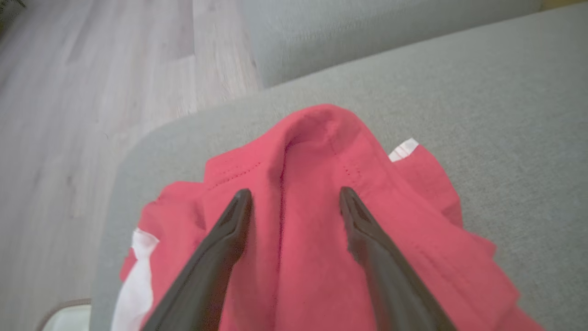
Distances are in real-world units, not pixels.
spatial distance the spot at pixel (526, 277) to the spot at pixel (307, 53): 39.6 centimeters
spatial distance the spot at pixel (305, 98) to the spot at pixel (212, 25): 103.3 centimeters
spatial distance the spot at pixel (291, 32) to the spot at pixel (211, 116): 22.5 centimeters
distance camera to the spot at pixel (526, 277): 13.9 centimeters
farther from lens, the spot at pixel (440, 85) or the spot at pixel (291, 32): the spot at pixel (291, 32)
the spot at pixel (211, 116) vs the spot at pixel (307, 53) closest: the spot at pixel (211, 116)
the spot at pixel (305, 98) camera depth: 24.8 centimeters
